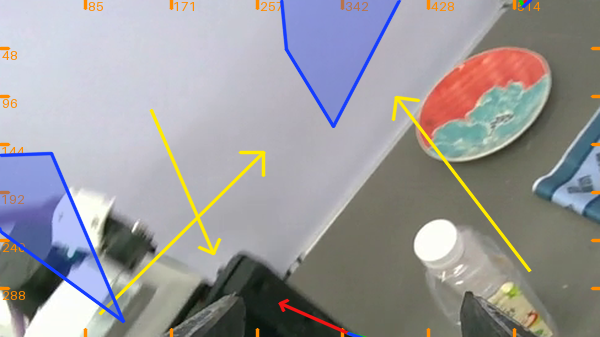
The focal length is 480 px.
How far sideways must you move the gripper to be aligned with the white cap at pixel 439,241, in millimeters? 67 mm to the right
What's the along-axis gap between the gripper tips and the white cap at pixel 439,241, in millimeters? 178 mm
